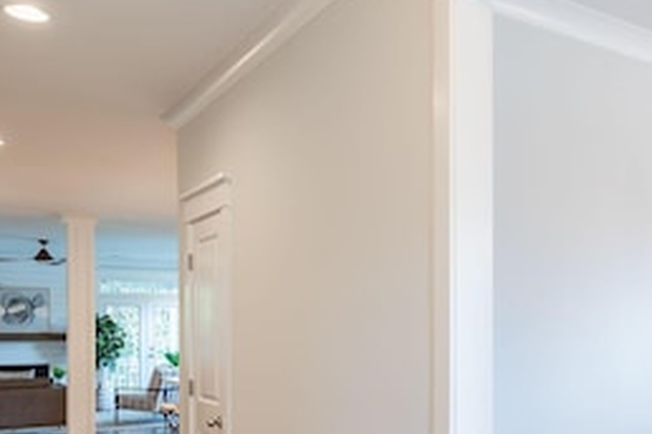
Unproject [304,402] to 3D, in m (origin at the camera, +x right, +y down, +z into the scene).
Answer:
(-0.08, 0.71, 2.93)

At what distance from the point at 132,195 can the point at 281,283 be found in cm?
484

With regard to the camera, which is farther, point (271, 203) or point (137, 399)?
point (137, 399)

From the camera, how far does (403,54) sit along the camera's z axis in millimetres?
2379

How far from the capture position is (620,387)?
2.96 m

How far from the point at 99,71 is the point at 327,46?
165 cm

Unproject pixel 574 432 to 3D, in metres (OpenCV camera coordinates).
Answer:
(0.98, 0.85, 2.83)

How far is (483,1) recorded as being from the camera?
2163 millimetres

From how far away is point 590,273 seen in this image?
2.96 m

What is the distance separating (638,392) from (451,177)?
1.60m

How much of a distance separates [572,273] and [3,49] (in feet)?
8.84

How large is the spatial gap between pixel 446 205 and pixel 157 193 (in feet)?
19.0

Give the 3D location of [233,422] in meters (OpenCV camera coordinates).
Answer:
(-0.43, 0.99, 3.74)

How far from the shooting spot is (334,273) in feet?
8.98

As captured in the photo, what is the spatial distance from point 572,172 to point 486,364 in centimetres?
123

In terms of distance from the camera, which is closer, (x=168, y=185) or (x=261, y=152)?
(x=261, y=152)

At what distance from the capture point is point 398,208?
234 cm

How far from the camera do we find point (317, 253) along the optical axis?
289 centimetres

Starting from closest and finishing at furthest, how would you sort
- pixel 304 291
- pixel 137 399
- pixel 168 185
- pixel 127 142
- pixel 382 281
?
pixel 382 281, pixel 304 291, pixel 127 142, pixel 168 185, pixel 137 399

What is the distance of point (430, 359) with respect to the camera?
2.09 m

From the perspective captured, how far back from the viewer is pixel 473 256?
2.05 m

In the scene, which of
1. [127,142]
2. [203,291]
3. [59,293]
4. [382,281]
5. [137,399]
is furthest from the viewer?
[59,293]
